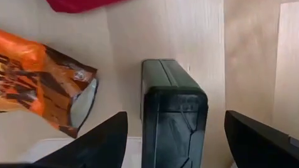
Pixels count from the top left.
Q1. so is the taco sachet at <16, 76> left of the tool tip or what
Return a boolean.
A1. True

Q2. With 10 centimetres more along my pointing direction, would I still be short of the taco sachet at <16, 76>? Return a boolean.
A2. False

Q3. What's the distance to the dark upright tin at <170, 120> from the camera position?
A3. 9.7 centimetres.

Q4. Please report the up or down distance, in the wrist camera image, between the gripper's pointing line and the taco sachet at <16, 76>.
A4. Up 0.9 centimetres.

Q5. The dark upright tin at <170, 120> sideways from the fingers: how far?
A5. Left 0.4 centimetres.

